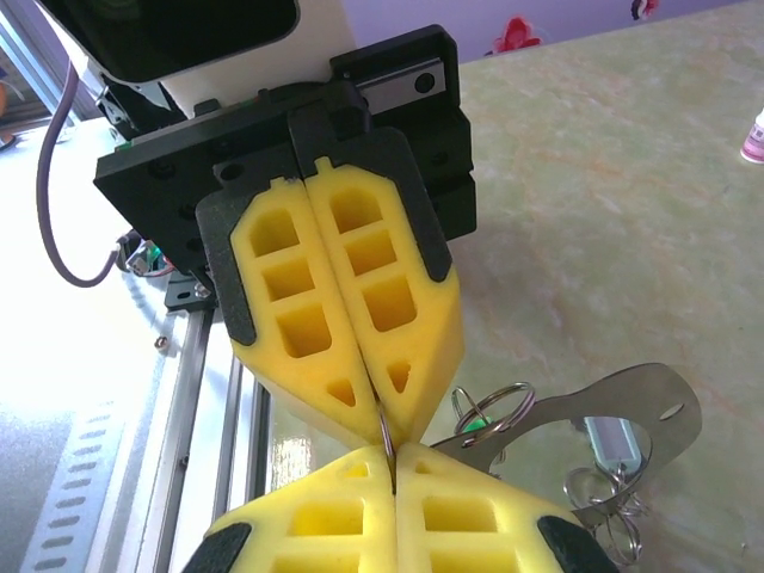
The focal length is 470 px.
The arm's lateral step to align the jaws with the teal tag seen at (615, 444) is 12 cm to the right.
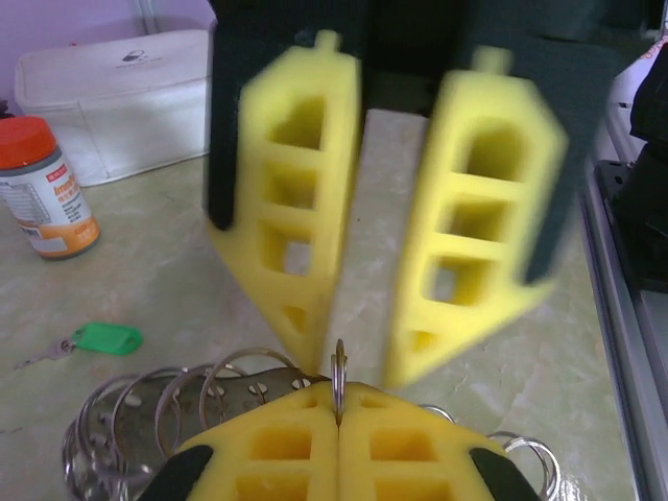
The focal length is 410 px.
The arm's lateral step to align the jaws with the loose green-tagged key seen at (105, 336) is 16 cm to the left.
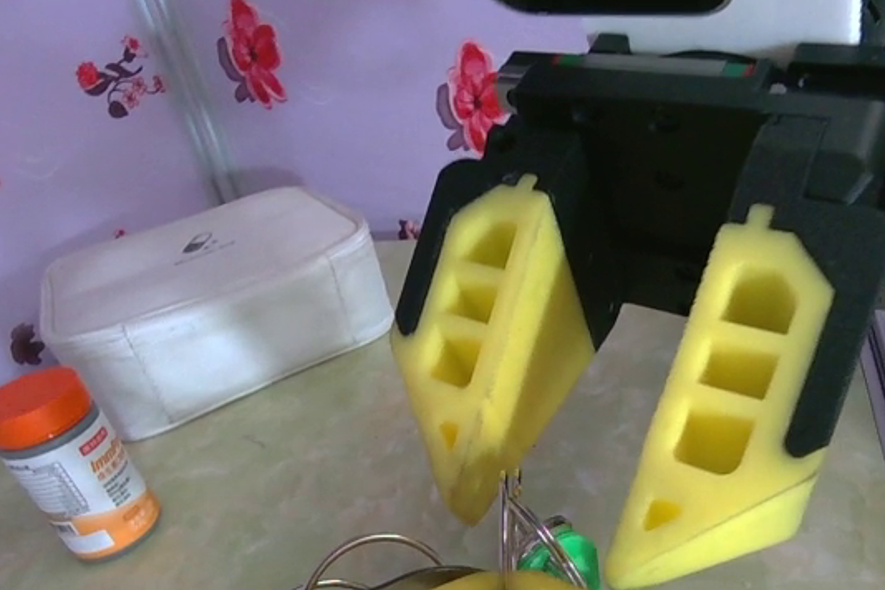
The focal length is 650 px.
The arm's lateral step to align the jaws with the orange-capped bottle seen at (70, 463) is 24 cm to the left.
